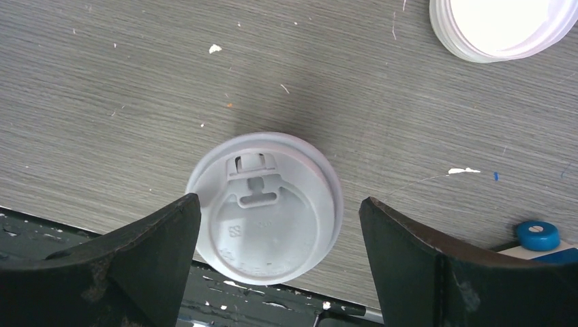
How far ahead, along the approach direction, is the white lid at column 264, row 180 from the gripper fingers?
About 0.8cm
